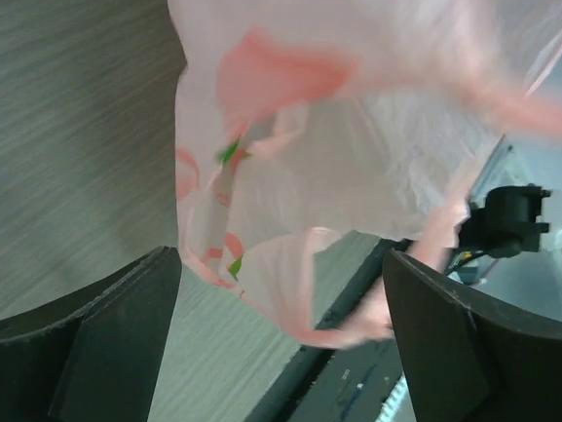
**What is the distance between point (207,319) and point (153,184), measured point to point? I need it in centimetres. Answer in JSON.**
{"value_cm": 14.0}

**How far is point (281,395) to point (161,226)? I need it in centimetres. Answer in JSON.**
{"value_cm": 22.0}

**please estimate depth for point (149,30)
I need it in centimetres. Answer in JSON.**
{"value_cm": 38.6}

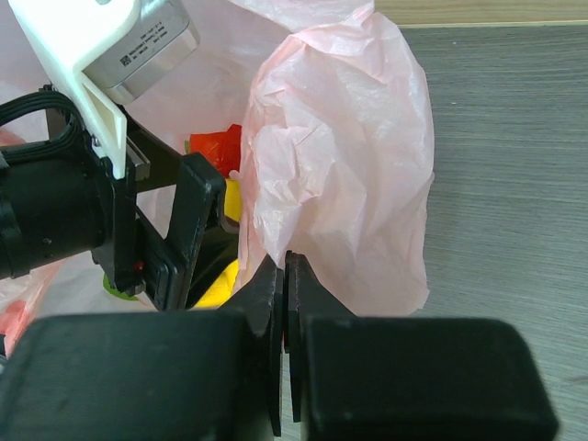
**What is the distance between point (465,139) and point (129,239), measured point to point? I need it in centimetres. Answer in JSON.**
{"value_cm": 29.6}

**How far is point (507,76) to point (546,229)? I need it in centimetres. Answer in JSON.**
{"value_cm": 14.2}

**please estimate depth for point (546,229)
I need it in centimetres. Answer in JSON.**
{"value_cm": 29.4}

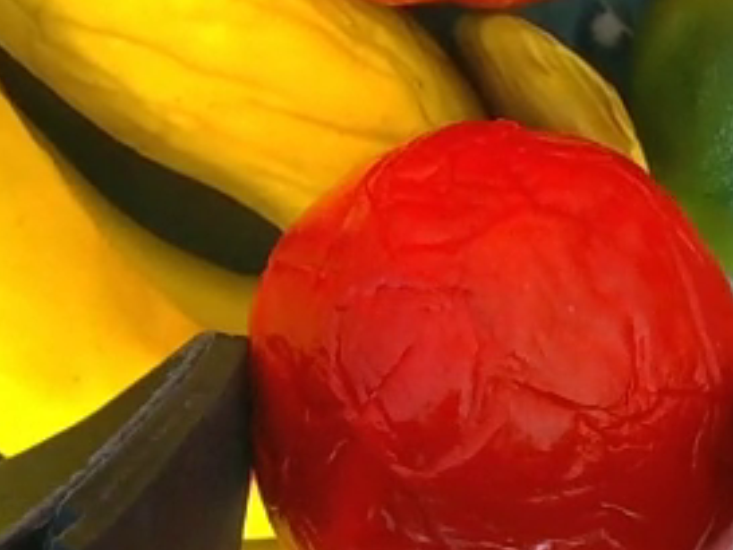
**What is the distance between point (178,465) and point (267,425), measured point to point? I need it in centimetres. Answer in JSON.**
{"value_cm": 1.3}

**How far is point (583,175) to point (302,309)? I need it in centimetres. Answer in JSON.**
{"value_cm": 3.7}

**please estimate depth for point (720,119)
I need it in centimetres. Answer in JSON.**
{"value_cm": 16.8}

